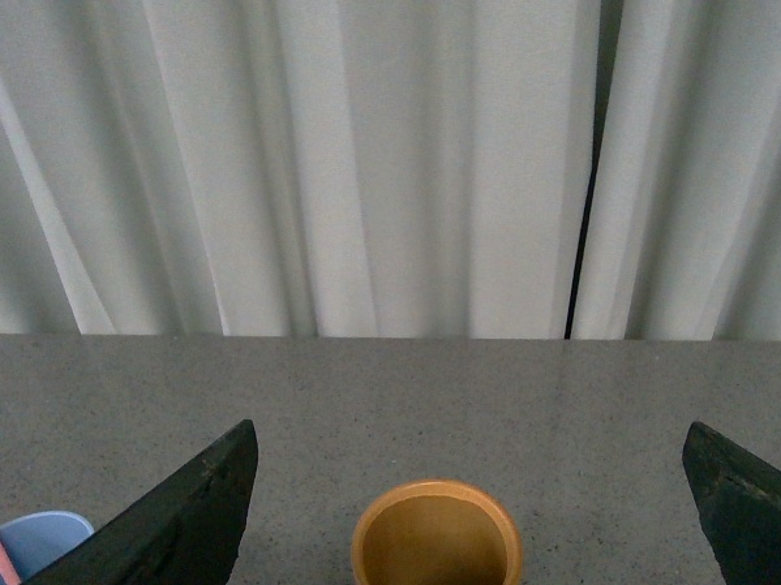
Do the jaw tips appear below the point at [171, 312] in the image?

yes

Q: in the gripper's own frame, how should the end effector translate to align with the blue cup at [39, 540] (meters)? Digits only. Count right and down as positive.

[-0.228, 0.190]

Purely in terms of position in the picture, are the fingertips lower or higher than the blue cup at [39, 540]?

higher

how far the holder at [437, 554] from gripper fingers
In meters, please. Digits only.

0.226

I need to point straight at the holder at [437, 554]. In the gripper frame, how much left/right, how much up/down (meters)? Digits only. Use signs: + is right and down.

[0.003, 0.196]

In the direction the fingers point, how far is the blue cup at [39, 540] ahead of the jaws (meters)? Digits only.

0.117

